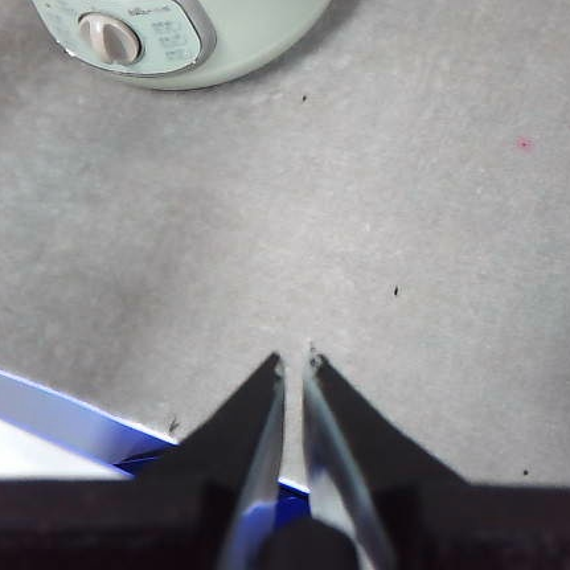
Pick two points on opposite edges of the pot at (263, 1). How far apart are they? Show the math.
Real size ≈ 19.3 cm
Edges: (37, 13), (323, 13)
Size in pixels = 323 - 37 = 286 px
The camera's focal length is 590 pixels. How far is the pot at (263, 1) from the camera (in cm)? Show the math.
Distance from the camera = focal length · real size / size in pixels = 590 · 19.3 / 286 = 39.8 cm
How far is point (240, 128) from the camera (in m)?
0.44
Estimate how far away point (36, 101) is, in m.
0.48
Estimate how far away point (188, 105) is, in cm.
45.9
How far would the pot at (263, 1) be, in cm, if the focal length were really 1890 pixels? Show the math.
Distance from the camera = focal length · real size / size in pixels = 1890 · 19.3 / 286 = 127.5 cm
